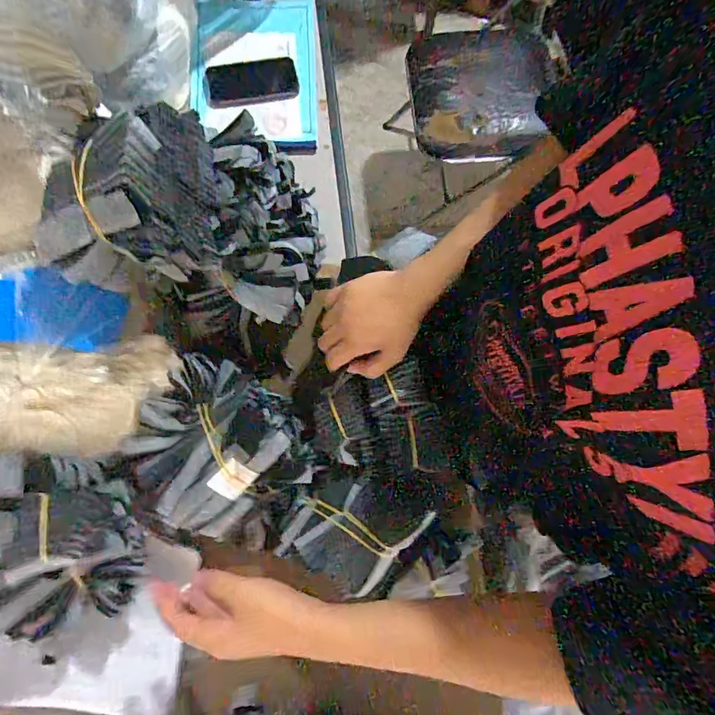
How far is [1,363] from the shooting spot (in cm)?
49.2

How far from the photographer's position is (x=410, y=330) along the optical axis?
50.3cm

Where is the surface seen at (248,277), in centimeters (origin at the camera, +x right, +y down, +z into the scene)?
(-12.9, -9.6, 54.8)

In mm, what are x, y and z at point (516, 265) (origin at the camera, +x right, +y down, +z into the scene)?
(127, -73, 363)

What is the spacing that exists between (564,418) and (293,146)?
64.1 cm

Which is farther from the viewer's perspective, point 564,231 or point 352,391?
point 352,391

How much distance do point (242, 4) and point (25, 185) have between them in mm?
560

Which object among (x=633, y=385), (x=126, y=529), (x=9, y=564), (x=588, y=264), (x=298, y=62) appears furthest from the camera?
(x=298, y=62)

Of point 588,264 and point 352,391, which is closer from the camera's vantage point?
point 588,264

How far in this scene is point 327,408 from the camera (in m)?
0.564

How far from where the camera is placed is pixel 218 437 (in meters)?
0.572

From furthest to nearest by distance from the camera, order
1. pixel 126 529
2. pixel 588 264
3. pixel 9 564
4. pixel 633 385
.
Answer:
pixel 126 529, pixel 9 564, pixel 588 264, pixel 633 385

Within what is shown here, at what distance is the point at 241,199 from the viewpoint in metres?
0.560

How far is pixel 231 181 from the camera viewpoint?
56.5 centimetres

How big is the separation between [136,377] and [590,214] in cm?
49.6

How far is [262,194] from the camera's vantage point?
23.42 inches

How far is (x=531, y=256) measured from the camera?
344 millimetres

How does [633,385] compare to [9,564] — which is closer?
[633,385]

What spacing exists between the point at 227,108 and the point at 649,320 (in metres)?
0.759

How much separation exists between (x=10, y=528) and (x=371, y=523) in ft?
1.241

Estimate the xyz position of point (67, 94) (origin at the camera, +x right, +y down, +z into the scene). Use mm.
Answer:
(-322, -292, 509)

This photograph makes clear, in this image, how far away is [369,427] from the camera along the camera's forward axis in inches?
21.99

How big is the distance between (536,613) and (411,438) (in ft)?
0.717
